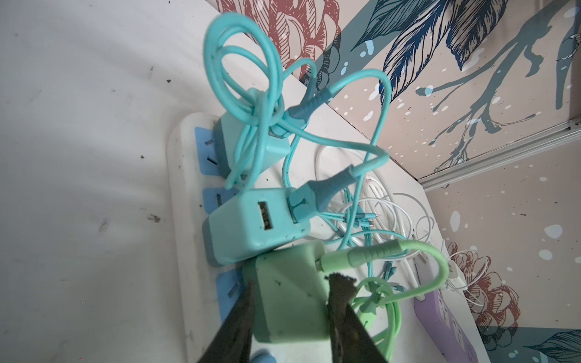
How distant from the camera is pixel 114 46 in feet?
0.493

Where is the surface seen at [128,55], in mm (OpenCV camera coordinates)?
(-123, -87, 156)

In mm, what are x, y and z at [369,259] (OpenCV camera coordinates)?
(37, 35, 93)

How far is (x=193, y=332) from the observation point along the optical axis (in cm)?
10.7

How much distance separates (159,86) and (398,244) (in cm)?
19.6

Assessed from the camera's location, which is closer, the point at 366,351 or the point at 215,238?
the point at 366,351

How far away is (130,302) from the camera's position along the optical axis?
10.6 centimetres

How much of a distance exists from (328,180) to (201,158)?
0.089 meters

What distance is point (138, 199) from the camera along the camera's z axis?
0.413 feet

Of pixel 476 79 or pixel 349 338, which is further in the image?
pixel 476 79

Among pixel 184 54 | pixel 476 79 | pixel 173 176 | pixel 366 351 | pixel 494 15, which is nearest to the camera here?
pixel 366 351

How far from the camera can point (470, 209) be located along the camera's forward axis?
2.202ft

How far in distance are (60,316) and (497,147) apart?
0.941 m

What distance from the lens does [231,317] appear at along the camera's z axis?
2.88 inches

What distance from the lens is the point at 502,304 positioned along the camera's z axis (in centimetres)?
56.5

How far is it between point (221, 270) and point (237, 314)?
0.148ft

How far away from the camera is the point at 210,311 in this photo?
106mm
